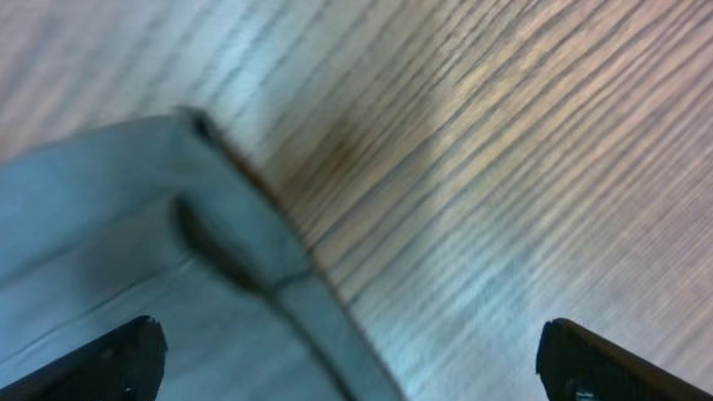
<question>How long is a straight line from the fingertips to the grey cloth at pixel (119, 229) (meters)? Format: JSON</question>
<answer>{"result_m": 0.106}</answer>
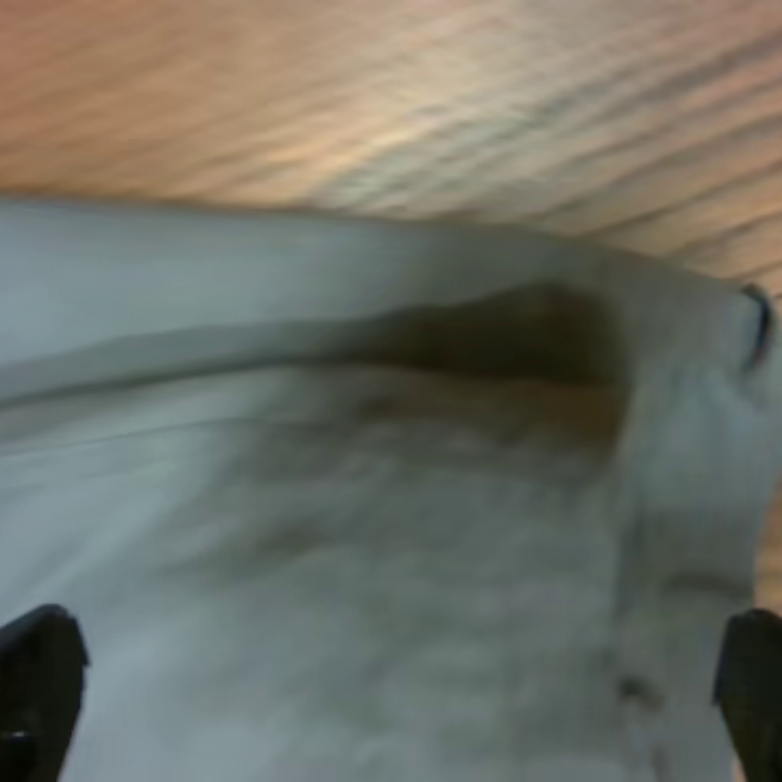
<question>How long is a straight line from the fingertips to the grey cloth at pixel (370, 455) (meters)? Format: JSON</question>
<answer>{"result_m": 0.090}</answer>
